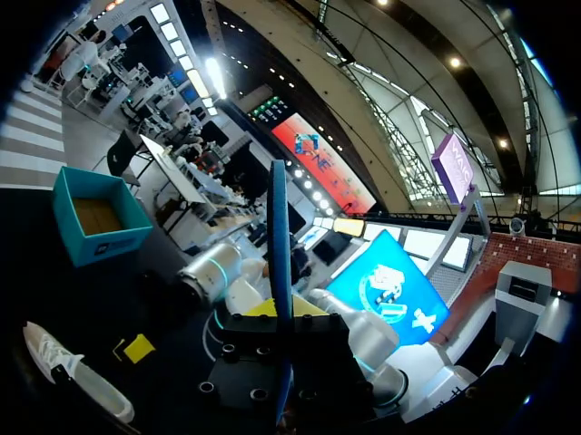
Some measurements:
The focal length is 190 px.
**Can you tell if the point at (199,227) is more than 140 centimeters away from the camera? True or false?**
true

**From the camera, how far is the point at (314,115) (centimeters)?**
588.2

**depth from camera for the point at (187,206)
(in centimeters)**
221.7

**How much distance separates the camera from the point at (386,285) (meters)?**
1.229

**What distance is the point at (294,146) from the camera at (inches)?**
240.7

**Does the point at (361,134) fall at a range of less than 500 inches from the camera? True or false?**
true

